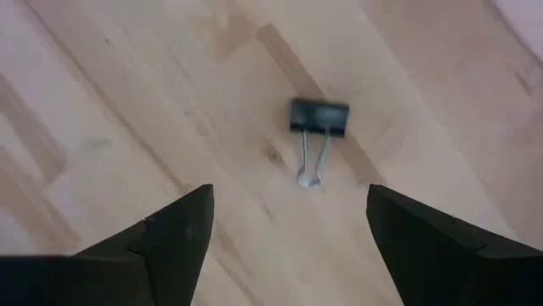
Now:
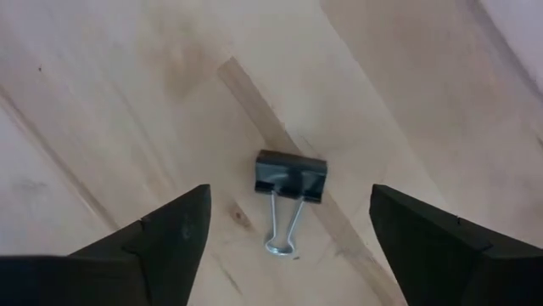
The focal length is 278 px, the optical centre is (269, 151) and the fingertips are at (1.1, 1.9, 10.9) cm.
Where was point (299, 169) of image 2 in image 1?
[325, 112]
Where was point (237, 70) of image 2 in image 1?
[273, 32]
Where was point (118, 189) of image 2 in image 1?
[172, 140]
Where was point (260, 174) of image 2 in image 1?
[294, 118]
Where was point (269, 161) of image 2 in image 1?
[301, 106]
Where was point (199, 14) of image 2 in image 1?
out of view
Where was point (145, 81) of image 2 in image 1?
[195, 45]
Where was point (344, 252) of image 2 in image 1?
[364, 180]
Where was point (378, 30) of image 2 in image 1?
out of view
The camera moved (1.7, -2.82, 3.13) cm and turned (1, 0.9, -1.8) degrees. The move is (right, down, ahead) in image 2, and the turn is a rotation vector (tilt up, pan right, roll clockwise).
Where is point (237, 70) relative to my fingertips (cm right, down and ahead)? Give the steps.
Same point in image 1: (273, 32)
Lens distortion: small
With the camera's turn undone = (273, 32) rotated by (-1, -0.9, 1.8) degrees = (272, 38)
Parallax in x = 272 - 237 = 35 px
Pixels from centre = 272 - 269 = 3 px
Depth = (focal length × move right - pixels from centre × move ahead) / parallax = (278 × 1.7 - 3 × 3.13) / 35 = (472.6 - 9.39) / 35 = 463.21 / 35 = 13.2 cm
Right of the camera = (x - centre x) × depth / focal length = (237 - 269) × 13.2 / 278 = -1.5 cm
Down from the camera = (y - centre y) × depth / focal length = (70 - 151) × 13.2 / 278 = -3.8 cm
Offset = (right, down, depth) - fingertips = (-1.5, -3.8, 13.2) - (1.1, 1.9, 10.9) = (-2.6, -5.7, 2.3) cm
Between the fingers? no
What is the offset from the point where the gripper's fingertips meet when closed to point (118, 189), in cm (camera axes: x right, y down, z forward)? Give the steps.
Same point in image 1: (172, 140)
Lens distortion: small
With the camera's turn undone = (172, 140) rotated by (-1, -0.9, 1.8) degrees = (167, 142)
Parallax in x = 167 - 118 = 49 px
Pixels from centre = 167 - 269 = -102 px
Depth = (focal length × move right - pixels from centre × move ahead) / parallax = (278 × 1.7 - (-102) × 3.13) / 49 = (472.6 - (-319.26)) / 49 = 791.86 / 49 = 16.2 cm
Right of the camera = (x - centre x) × depth / focal length = (118 - 269) × 16.2 / 278 = -8.8 cm
Down from the camera = (y - centre y) × depth / focal length = (189 - 151) × 16.2 / 278 = 2.2 cm
Offset = (right, down, depth) - fingertips = (-8.8, 2.2, 16.2) - (1.1, 1.9, 10.9) = (-9.9, 0.3, 5.3) cm
Between the fingers? no
